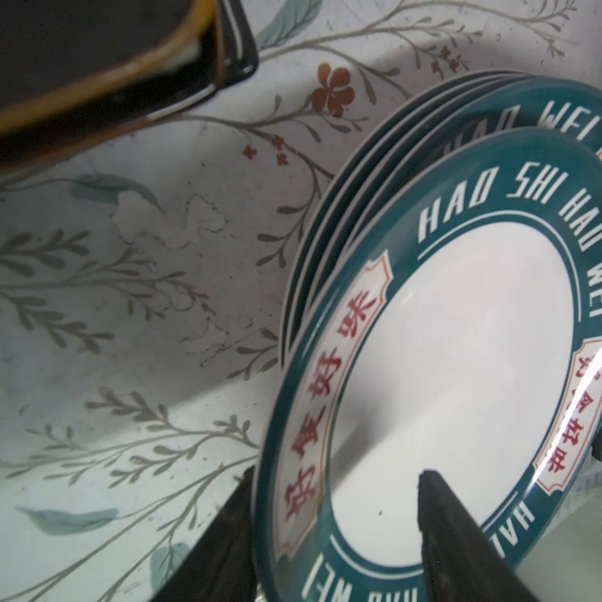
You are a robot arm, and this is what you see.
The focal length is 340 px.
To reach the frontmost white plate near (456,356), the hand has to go right.
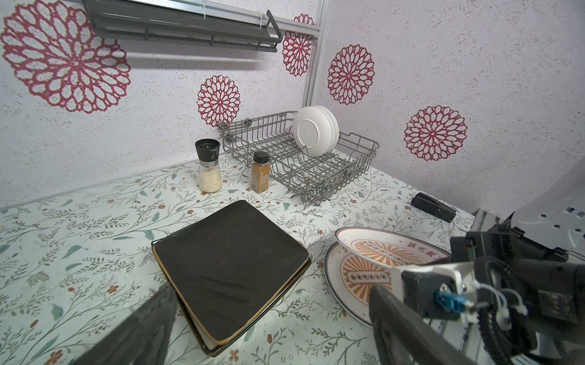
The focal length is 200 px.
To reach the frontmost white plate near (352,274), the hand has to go right.
